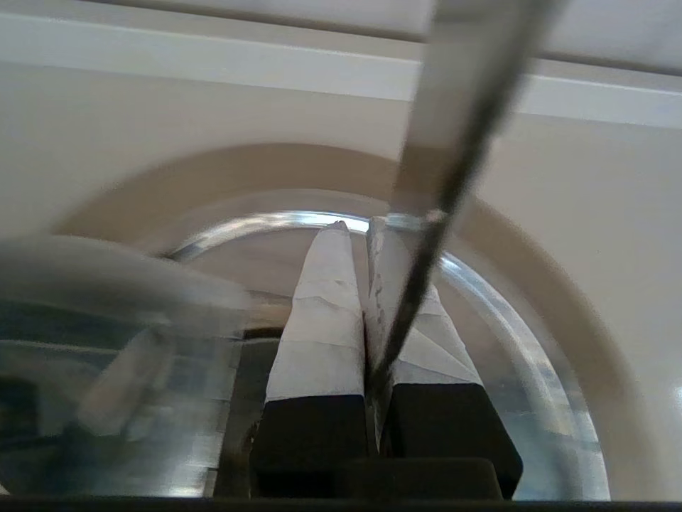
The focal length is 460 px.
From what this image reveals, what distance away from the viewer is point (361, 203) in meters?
0.22

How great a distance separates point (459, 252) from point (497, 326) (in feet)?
0.13

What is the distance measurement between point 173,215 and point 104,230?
0.098 feet

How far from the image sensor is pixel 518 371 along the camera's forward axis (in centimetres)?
20.8

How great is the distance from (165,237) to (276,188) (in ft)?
0.19

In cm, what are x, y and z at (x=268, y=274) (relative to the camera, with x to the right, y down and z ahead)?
(-3.1, 0.8, 19.8)

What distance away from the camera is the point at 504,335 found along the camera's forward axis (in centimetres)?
21.3

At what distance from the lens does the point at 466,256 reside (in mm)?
226

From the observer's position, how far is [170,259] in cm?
19.1

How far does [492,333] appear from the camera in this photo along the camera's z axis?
0.700 feet

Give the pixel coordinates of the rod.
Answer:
[466, 135]

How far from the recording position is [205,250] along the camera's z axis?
0.645 feet

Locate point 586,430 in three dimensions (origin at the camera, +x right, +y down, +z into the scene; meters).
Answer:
(0.107, 0.076, 0.204)

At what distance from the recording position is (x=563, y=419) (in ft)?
0.66
